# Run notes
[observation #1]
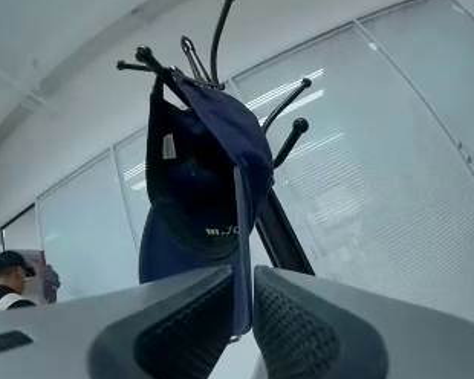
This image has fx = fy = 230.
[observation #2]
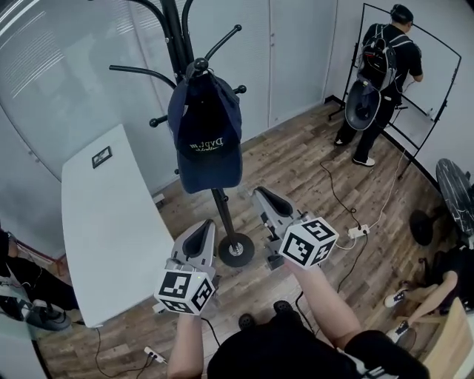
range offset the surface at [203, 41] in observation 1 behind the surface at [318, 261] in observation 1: 0.3 meters
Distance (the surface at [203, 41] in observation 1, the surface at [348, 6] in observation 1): 1.1 meters
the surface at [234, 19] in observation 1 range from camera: 1.5 meters
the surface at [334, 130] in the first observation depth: 1.2 meters
